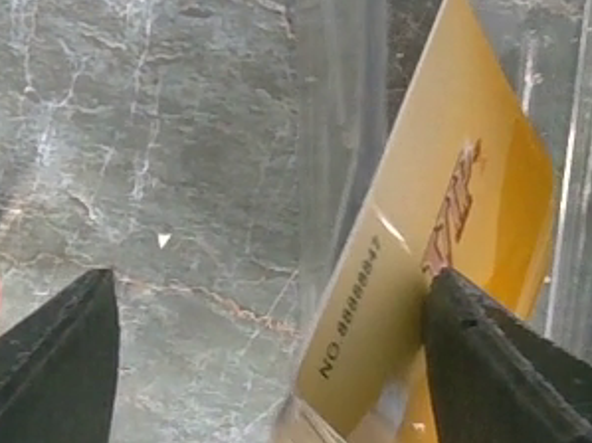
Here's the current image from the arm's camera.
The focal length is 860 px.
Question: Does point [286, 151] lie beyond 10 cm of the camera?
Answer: Yes

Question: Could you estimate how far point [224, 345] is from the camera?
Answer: Looks like 20.8 cm.

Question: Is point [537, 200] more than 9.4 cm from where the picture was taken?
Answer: Yes

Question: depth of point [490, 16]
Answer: Estimated at 18.5 cm.

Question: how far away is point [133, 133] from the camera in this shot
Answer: 17.8 cm.

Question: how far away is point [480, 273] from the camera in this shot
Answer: 15.2 cm from the camera.

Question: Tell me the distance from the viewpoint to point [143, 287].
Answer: Roughly 19.5 cm.

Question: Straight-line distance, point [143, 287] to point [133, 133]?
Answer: I get 3.8 cm.

